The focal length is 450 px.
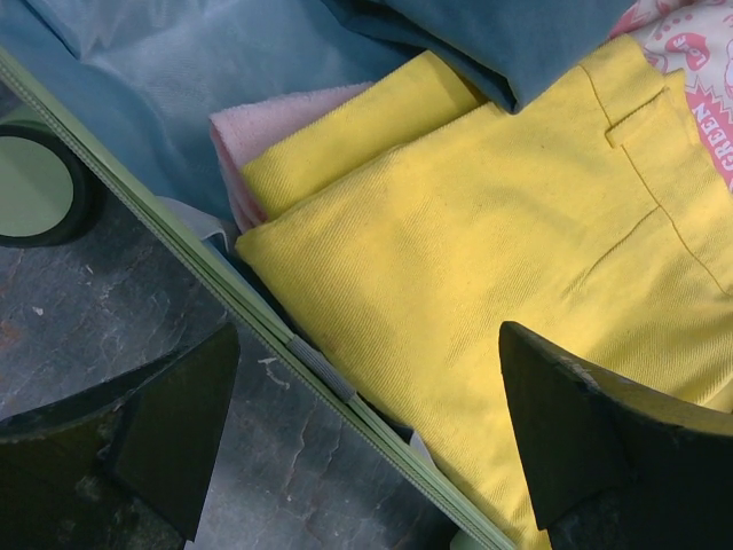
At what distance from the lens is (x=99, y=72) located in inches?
9.27

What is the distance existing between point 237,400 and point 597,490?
225mm

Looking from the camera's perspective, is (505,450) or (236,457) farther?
(236,457)

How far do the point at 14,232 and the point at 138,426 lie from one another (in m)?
0.172

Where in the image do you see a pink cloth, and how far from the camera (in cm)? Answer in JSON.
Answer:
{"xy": [246, 142], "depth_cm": 21.5}

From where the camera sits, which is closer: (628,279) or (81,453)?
(81,453)

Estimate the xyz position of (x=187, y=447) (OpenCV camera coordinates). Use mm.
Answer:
(-45, 42, 107)

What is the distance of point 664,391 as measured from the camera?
247 millimetres

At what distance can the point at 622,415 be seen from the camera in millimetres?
76

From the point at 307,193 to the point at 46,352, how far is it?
17.5 centimetres

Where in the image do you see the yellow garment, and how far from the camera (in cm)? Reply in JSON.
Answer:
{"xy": [481, 322], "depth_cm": 22.5}

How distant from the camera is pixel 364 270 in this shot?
193 millimetres

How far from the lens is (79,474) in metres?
0.068

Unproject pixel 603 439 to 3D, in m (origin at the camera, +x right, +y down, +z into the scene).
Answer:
(0.042, 0.031, 0.082)

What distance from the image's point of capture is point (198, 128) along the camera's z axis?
0.257m

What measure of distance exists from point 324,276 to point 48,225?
134mm

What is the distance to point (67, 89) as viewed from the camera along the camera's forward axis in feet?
0.593

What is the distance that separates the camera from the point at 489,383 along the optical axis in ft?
0.748

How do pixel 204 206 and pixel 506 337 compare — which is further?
pixel 204 206
